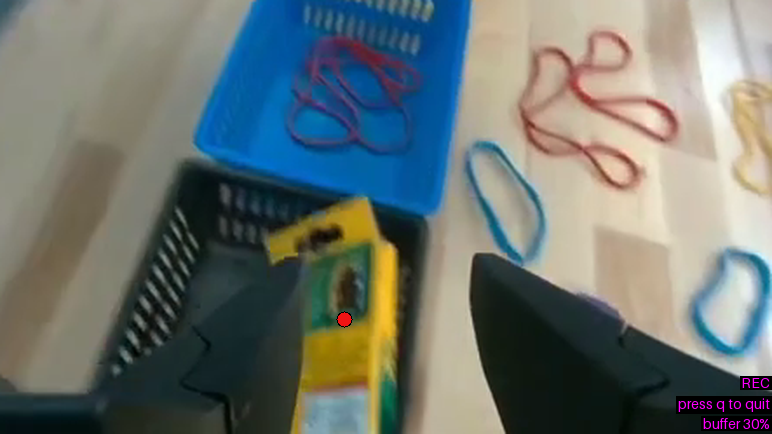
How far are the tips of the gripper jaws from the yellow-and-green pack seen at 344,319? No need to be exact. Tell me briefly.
My estimate: 12 centimetres.
